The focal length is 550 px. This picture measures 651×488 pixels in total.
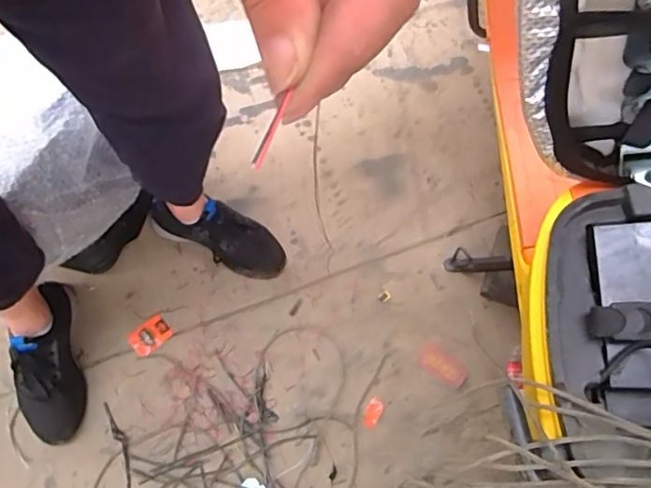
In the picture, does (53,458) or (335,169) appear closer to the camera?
(53,458)

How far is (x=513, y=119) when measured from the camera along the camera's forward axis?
95.4 cm

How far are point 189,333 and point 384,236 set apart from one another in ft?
1.43

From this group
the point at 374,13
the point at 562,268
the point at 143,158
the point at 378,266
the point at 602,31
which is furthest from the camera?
the point at 378,266

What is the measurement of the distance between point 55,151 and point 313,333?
54.3cm

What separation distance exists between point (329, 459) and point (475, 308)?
39.5cm

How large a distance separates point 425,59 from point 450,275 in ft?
1.86

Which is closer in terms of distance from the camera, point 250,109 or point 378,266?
point 378,266

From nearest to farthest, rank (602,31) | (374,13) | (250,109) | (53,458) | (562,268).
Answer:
(374,13)
(602,31)
(562,268)
(53,458)
(250,109)

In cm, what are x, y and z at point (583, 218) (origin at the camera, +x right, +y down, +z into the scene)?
(25.2, -2.5, 53.5)

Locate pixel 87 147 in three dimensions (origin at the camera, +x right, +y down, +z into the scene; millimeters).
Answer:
(-385, -157, 886)

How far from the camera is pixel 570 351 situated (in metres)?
0.48

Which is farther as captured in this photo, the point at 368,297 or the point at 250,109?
the point at 250,109

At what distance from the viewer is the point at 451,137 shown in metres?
1.26

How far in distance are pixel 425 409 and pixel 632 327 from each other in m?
0.57

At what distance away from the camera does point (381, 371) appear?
1012 mm

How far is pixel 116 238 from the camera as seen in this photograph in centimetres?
104.8

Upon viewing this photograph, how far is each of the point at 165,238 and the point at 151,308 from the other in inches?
5.48

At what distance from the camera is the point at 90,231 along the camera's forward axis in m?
0.89

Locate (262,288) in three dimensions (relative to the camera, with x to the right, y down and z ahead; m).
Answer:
(-0.122, 0.086, 1.057)

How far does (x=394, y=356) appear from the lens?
3.352 feet

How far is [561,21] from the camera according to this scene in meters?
0.41

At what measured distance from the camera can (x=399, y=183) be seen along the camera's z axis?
1206 mm
